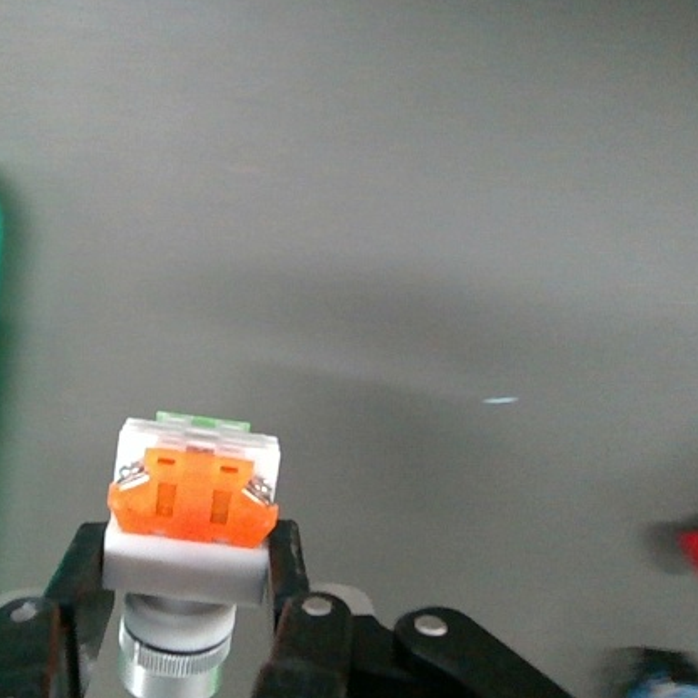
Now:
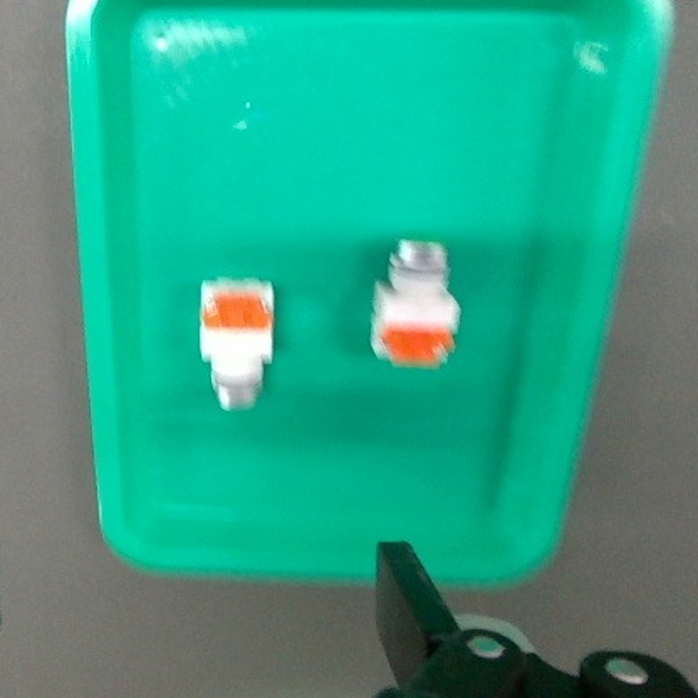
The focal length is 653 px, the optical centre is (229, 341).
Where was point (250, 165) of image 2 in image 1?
out of view
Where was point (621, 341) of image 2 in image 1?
[30, 497]
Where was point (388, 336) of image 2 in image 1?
out of view
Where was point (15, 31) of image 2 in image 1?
out of view
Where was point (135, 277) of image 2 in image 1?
out of view
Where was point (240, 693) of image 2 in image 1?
out of view
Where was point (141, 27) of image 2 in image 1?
out of view
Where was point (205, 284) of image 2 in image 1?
out of view
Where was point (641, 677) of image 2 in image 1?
on the gripper
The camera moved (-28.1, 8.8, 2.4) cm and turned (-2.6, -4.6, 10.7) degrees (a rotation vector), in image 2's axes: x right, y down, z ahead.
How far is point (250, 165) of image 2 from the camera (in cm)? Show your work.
Same point in image 1: out of view, so can't triangulate
Depth ≈ 33.1 cm
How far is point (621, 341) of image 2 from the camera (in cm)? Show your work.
Same point in image 1: (30, 497)
Lens distortion: small
Without the rotation = (30, 497) rotated by (2.6, 4.6, -10.7) degrees = (116, 492)
Shift in x = 116 - 621 = -505 px
Pixels from centre = 116 - 229 = -113 px
Depth = (focal length · move right - pixels from centre · move ahead) / shift = (653 · (-28.1) - (-113) · 2.4) / (-505) = (-18349.3 - (-271.2)) / (-505) = -18078.1 / (-505) = 35.8 cm
